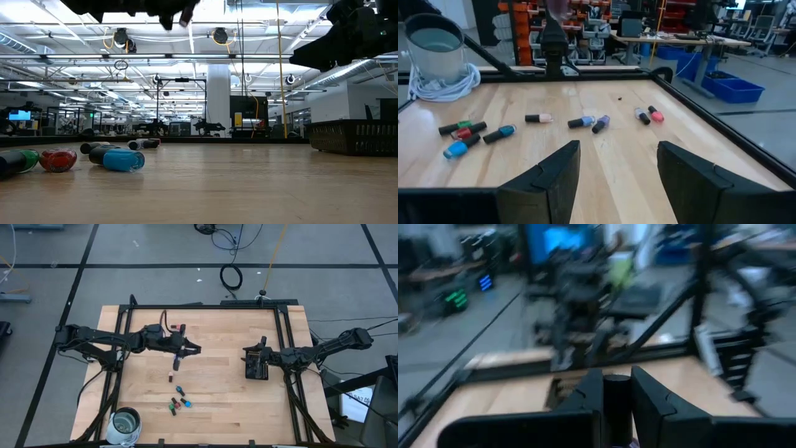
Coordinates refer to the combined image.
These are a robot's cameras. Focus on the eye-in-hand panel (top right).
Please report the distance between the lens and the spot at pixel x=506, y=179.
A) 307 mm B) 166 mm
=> A
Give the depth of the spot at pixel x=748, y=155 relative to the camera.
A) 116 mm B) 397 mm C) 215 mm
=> B
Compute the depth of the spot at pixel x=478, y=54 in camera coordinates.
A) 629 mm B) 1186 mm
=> A
